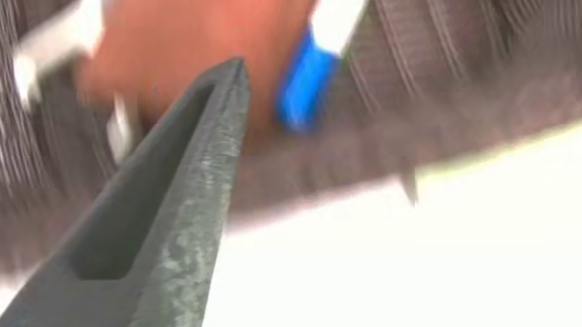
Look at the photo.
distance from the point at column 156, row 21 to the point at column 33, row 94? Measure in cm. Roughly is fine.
11 centimeters.
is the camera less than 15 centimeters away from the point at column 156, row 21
No.
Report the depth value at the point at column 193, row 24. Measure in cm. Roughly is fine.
26 centimeters.
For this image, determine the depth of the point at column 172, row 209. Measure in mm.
88 millimeters.
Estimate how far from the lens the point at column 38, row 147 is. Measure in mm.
338 millimeters.
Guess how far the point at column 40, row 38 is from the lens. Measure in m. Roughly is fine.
0.33 meters.
